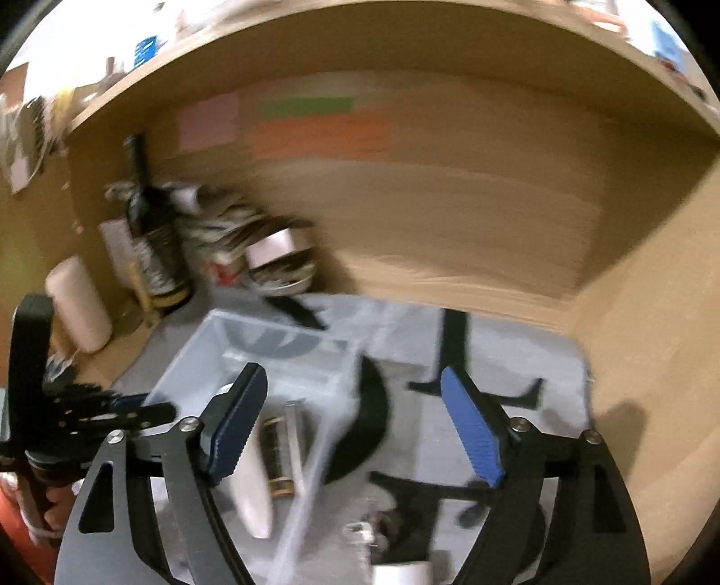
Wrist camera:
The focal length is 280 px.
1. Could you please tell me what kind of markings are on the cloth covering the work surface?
The cloth has large, bold black markings that look like lettering on a grey background.
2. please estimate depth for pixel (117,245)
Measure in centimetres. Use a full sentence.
The distance from the camera to pixel (117,245) is 34.6 centimetres.
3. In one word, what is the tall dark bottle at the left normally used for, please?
Storage
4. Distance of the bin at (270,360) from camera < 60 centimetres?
Yes.
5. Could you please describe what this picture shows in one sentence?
Black gripper fingers with blue pads reach over a clear plastic bin holding a few items on a grey cloth, inside a wooden enclosure with a dark bottle and assorted clutter at the back left.
